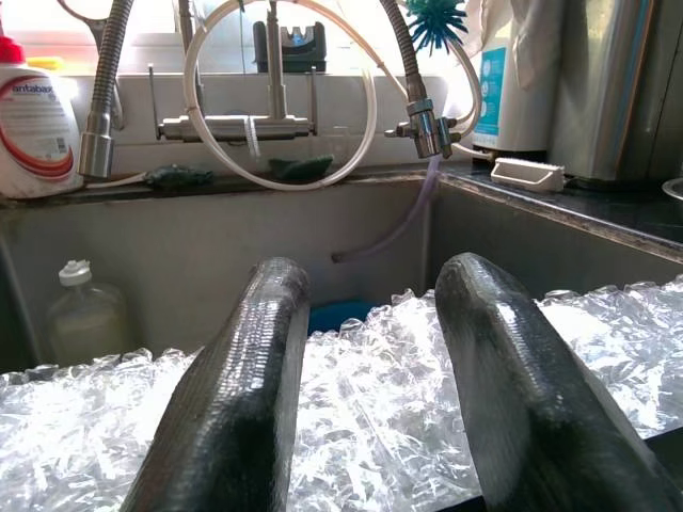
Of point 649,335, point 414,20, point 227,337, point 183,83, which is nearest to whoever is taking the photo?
point 227,337

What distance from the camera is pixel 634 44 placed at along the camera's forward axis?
0.393 meters

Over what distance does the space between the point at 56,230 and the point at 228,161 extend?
20.2 cm

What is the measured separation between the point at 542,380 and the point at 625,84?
45.4cm

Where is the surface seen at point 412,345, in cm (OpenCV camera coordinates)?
(1.9, 2.6, 12.4)

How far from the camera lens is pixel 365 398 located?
10.7 cm

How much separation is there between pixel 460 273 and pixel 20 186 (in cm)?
51.4

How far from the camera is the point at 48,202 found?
1.512 feet

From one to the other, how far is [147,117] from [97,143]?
0.636 ft

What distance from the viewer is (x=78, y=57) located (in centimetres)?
49.2

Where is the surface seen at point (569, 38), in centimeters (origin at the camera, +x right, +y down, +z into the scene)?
(23.5, -22.6, 44.7)

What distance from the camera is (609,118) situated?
0.415 metres

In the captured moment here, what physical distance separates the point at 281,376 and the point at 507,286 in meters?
0.044

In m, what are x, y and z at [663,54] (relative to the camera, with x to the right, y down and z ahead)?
(0.290, -0.182, 0.391)

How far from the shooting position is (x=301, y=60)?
54.1cm

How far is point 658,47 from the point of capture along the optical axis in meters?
0.390

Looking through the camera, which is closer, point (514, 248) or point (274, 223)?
point (514, 248)

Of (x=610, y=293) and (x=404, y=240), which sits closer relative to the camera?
(x=610, y=293)

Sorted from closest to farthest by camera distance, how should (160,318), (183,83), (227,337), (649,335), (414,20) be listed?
(227,337)
(649,335)
(414,20)
(183,83)
(160,318)

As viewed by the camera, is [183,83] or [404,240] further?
[404,240]

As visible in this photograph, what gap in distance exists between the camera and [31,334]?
0.486 meters

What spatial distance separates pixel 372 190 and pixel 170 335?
31.7cm

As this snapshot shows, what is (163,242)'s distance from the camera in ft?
1.652
